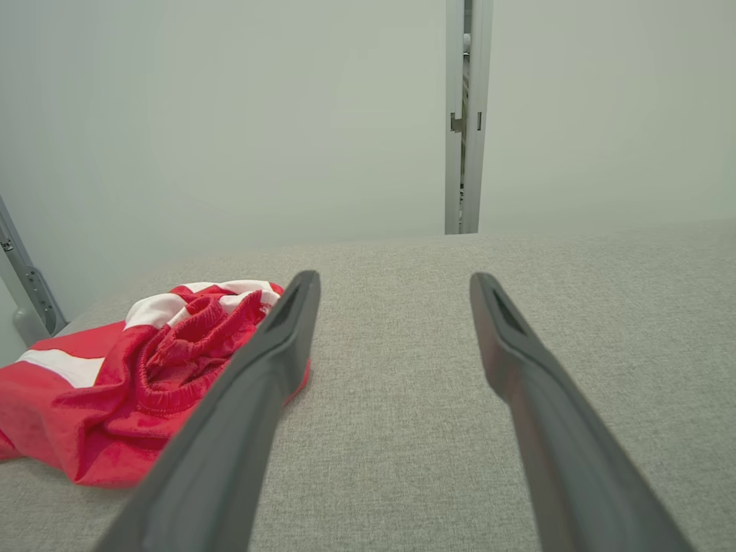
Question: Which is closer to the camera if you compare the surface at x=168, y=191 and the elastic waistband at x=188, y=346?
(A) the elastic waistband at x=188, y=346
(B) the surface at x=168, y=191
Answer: (A) the elastic waistband at x=188, y=346

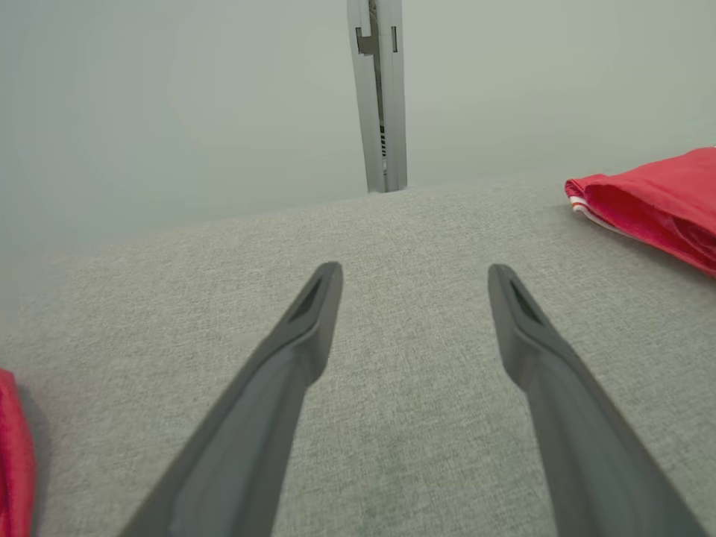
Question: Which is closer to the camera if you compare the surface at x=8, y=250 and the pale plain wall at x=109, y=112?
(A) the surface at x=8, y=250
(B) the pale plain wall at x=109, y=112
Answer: (B) the pale plain wall at x=109, y=112

